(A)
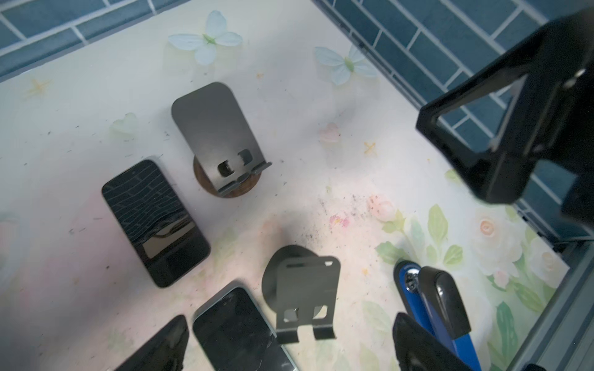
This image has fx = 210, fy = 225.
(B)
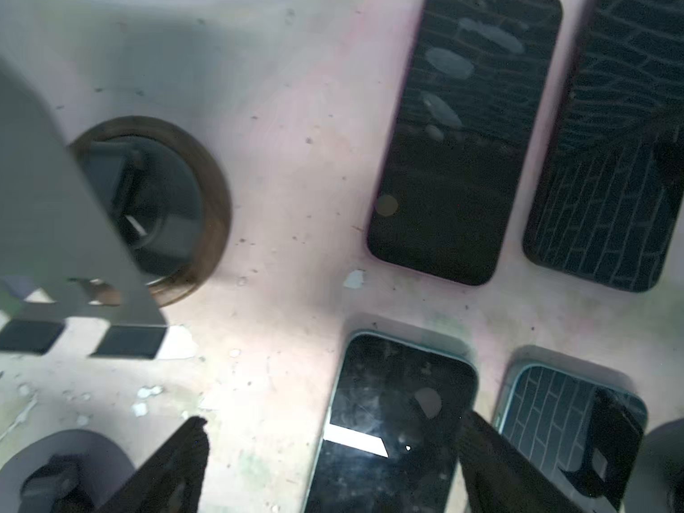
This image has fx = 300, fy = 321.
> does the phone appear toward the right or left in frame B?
right
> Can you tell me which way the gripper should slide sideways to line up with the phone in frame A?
left
